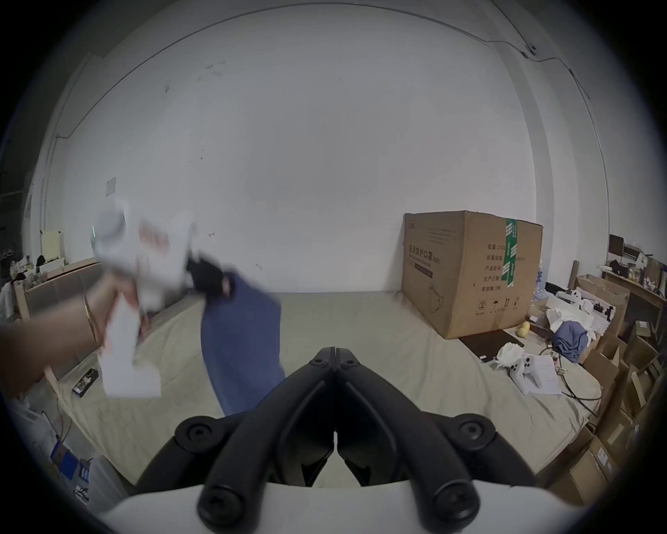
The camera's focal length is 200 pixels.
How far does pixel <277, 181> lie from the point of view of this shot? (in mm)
Looks like 1093 millimetres.
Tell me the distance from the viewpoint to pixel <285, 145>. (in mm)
That's 1038 millimetres.
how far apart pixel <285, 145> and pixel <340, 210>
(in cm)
I'd say 53.1 centimetres.
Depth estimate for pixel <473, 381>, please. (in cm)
Roughly 42.1 centimetres.
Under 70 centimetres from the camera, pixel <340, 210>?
nope
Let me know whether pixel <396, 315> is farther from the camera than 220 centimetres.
nope
